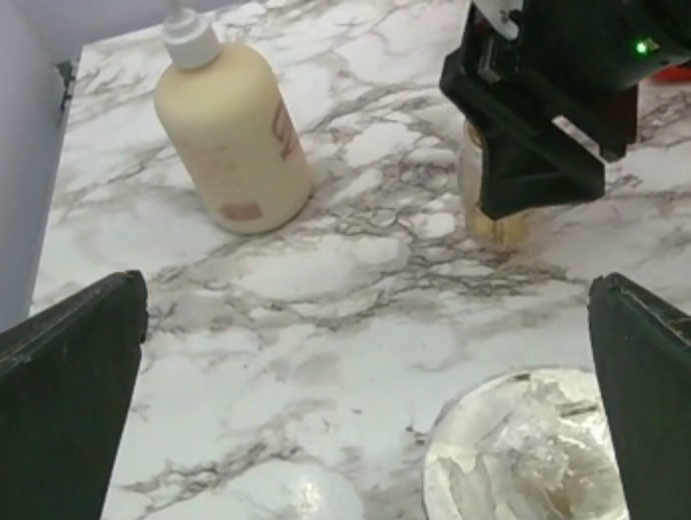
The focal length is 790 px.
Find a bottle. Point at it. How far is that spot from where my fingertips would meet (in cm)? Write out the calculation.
Where the fingertips would meet: pixel (367, 284), depth ≈ 14.9 cm
Bottle: pixel (220, 105), depth ≈ 47.4 cm
Forward = object depth − fingertip depth = 47.4 − 14.9 = 32.5 cm
Right of the fingertips ≈ -10.3 cm
Down from the fingertips ≈ -6.7 cm
Distance = √(forward² + right² + down²) = √(32.5² + (-10.3)² + (-6.7)²) = 34.7 cm
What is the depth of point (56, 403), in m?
0.11
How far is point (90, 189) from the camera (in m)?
0.62
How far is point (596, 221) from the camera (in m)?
0.50
